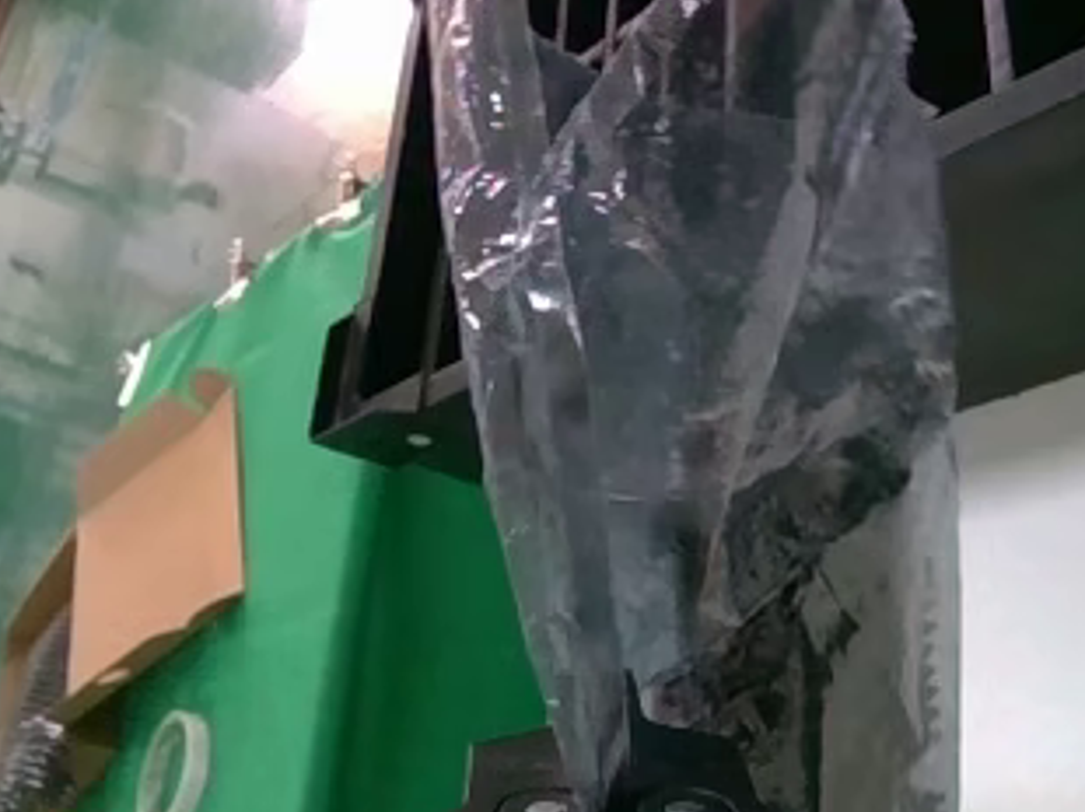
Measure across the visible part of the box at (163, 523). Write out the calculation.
Actual size ≈ 31.1 cm
Edge pixels: (71, 727), (227, 383)
Size in pixels = √((227 - 71)² + (727 - 383)²) = 378 px
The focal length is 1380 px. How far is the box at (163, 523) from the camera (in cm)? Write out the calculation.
Distance from the camera = focal length · actual size / size in pixels = 1380 · 31.1 / 378 = 113.5 cm
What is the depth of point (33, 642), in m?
1.32
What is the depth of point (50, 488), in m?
4.30
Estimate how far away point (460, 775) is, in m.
0.92
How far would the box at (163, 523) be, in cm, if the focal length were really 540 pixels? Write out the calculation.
Distance from the camera = focal length · actual size / size in pixels = 540 · 31.1 / 378 = 44.4 cm
